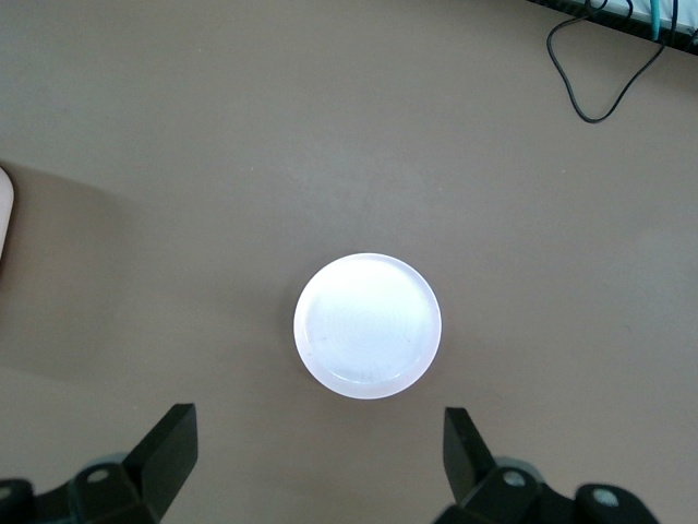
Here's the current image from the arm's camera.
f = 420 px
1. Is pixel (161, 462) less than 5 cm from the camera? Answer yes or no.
no
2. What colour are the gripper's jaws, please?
Black
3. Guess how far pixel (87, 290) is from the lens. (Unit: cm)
about 54.7 cm
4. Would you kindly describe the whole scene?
A round, pale object lies on a plain greyish-brown surface, with two dark gripper jaws reaching in from the bottom of the view. A thin dark cable loops down at the top right, beside part of something white and teal. The edge of another pale object shows at the left.
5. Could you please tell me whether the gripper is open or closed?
The gripper is open, with its two jaws apart.
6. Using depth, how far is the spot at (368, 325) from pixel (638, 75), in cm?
about 46.8 cm
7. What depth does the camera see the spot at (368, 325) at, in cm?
about 54.1 cm
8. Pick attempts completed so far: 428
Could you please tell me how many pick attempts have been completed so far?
So far, 428 pick attempts have been completed.
